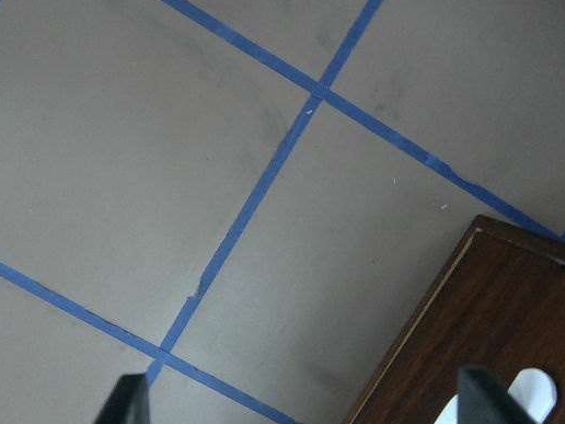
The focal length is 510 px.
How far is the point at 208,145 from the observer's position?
387mm

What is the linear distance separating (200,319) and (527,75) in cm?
32.4

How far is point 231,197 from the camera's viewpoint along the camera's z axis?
0.396 m

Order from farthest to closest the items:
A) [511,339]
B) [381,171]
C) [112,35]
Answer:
[381,171], [112,35], [511,339]

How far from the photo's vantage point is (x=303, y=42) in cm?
38.1

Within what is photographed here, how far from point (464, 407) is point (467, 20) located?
0.330 m

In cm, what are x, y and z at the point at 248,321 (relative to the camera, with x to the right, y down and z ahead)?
(-2.8, 8.9, 41.5)

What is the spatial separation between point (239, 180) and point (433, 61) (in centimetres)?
17.6

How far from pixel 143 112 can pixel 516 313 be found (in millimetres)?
291

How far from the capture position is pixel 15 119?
1.214ft

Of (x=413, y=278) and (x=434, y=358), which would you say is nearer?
(x=434, y=358)

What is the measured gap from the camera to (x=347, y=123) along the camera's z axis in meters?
0.394

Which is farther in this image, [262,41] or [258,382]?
[258,382]

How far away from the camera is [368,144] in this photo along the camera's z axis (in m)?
0.399

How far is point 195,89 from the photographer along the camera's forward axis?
379 millimetres

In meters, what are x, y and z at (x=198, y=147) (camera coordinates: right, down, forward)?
(-0.065, -0.050, 0.387)

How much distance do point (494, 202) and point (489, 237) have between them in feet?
0.150

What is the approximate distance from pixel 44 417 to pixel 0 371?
0.052 meters

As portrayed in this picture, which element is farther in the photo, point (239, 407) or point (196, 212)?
point (239, 407)

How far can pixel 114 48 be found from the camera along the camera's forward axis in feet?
1.207

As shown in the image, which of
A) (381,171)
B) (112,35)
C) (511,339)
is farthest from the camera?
(381,171)

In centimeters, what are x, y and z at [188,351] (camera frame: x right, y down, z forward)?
(-7.6, 11.3, 41.4)

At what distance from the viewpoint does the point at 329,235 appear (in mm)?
409
